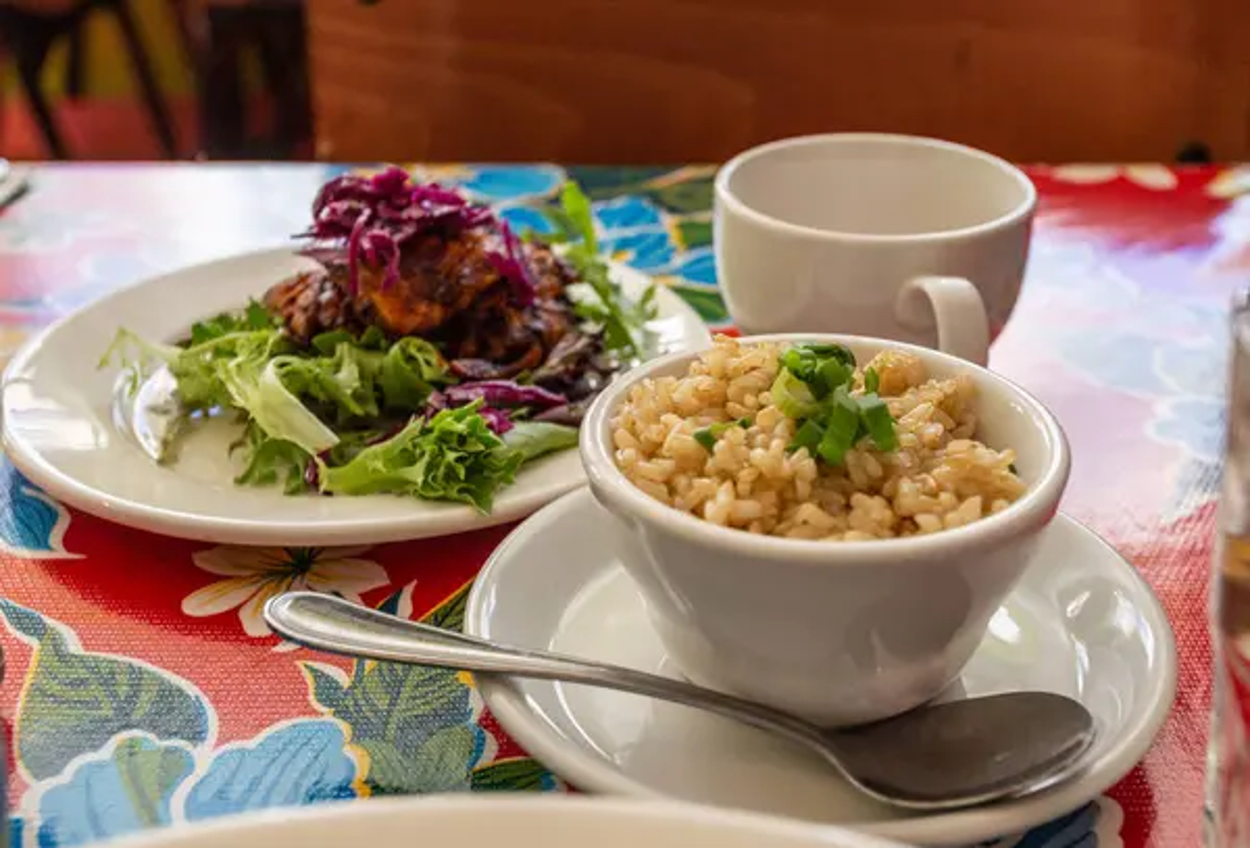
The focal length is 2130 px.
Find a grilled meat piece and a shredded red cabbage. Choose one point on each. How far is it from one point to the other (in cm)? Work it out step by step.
Grilled meat piece: at (440, 301), depth ≈ 65.4 cm
Shredded red cabbage: at (405, 219), depth ≈ 66.4 cm
Offset in the image plane ≈ 2.8 cm
Depth offset = 66.4 - 65.4 = 1.0 cm
Straight-line distance = √(offset in the image plane² + depth offset²) = √(2.8² + 1.0²) = 3.0 cm
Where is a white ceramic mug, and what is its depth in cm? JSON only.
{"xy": [873, 238], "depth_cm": 60.4}
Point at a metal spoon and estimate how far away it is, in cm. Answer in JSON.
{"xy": [865, 755], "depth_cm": 46.2}
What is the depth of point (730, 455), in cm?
47.2
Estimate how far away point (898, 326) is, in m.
0.608
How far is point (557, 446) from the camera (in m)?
0.593
